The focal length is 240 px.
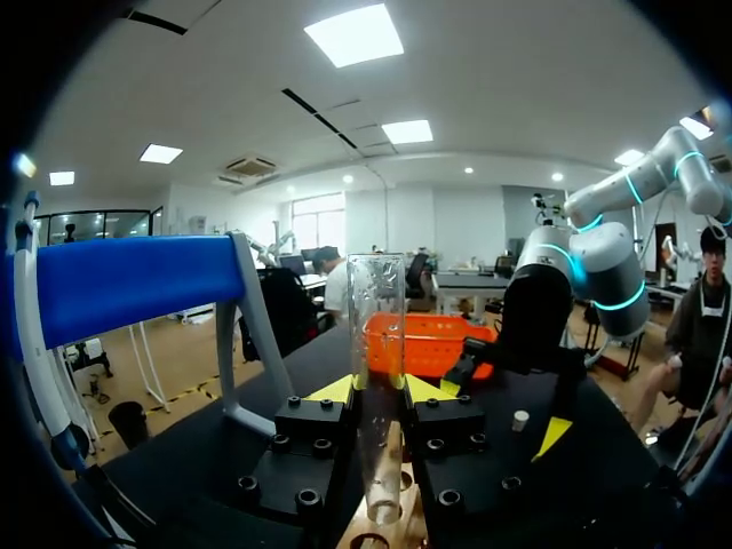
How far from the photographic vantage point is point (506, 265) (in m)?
4.233

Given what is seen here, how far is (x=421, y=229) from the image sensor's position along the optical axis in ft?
16.675

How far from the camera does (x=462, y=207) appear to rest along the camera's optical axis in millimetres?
4810

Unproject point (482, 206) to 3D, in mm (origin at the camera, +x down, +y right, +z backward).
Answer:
(-1726, 2241, -4698)

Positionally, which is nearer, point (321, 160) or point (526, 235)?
point (321, 160)

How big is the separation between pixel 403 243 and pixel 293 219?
289.6 cm

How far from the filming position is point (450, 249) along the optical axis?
196.14 inches

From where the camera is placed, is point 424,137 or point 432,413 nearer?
point 432,413

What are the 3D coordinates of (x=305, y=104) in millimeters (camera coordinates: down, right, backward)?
(-1908, -754, -1937)

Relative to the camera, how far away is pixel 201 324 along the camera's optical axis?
310.0 centimetres

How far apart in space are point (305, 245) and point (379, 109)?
4189 millimetres

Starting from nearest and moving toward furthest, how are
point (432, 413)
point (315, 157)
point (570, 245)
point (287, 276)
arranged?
point (432, 413) → point (570, 245) → point (287, 276) → point (315, 157)

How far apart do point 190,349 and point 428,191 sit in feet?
16.868

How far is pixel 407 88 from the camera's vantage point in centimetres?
177.1

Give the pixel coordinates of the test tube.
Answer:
(378, 309)

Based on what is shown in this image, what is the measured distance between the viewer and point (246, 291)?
0.229 m

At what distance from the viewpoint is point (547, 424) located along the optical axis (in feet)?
0.830

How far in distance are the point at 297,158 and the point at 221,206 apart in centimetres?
207.3
